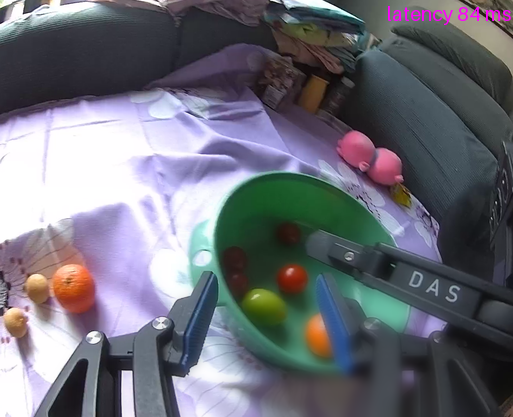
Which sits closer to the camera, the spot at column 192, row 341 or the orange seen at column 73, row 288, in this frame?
the spot at column 192, row 341
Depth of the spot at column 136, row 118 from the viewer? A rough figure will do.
36 cm
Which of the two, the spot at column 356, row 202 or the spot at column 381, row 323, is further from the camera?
the spot at column 356, row 202
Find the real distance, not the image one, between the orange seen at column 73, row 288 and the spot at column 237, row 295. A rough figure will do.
15 cm
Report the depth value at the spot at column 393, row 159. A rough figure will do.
50 cm
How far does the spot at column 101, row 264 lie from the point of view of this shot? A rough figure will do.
19 cm
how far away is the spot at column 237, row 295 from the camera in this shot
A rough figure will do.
21 cm
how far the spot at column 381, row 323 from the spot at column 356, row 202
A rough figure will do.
22 cm
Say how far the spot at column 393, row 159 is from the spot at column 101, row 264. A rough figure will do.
60 cm
